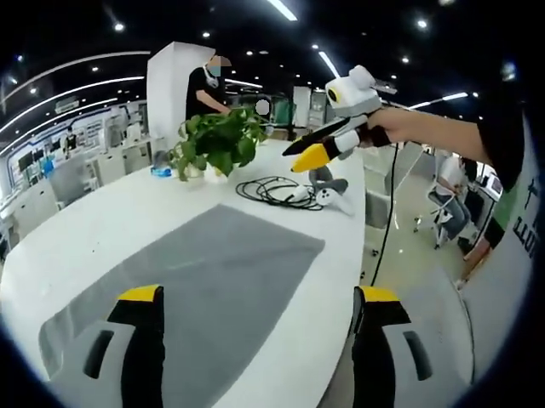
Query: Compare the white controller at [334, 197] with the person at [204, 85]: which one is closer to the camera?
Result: white controller
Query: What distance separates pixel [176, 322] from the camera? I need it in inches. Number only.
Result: 8.6
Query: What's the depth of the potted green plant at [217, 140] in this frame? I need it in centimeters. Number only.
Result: 56.5
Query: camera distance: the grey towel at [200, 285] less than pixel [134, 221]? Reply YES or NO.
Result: YES
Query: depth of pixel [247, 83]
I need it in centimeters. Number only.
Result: 442.0
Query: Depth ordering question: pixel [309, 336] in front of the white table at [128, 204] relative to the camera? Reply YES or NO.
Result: YES
